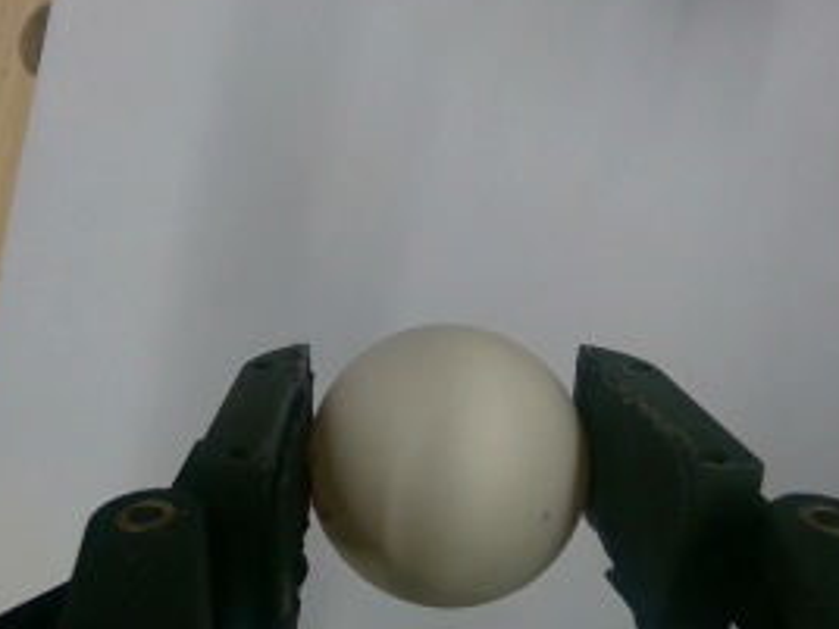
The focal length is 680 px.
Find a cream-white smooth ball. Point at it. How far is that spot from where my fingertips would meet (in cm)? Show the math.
Where the fingertips would meet: at (443, 402), depth ≈ 11.4 cm
Cream-white smooth ball: at (449, 464), depth ≈ 7.5 cm
Ahead = object depth - fingertip depth = 7.5 - 11.4 = -3.9 cm
Right of the fingertips ≈ -0.3 cm
Down from the fingertips ≈ 0.4 cm
Total distance = √(ahead² + right² + down²) = √((-3.9)² + (-0.3)² + 0.4²) = 3.9 cm
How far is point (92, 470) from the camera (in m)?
0.38
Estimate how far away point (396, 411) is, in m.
0.08
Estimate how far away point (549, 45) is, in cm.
33.3
